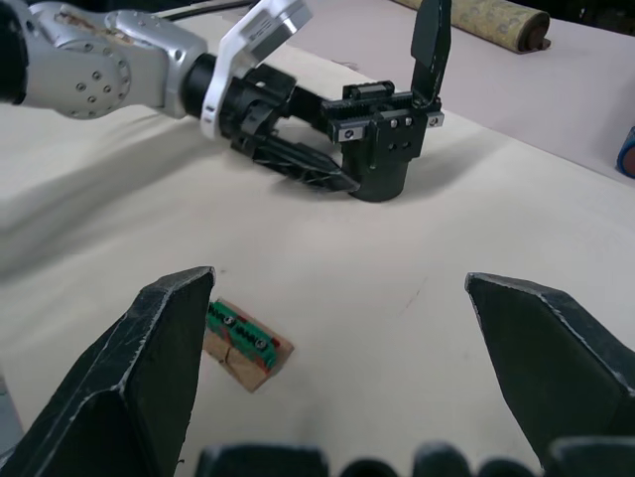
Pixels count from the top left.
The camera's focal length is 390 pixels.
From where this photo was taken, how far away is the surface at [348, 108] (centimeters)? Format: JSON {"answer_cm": 24.0}
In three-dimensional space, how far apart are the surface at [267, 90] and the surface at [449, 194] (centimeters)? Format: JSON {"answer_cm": 14.9}
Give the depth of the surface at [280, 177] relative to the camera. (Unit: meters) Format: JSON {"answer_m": 0.293}
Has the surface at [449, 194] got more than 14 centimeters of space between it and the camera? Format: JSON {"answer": true}
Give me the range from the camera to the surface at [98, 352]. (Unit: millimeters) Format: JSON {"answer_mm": 62}
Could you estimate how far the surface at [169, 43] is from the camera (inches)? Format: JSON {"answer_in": 10.5}
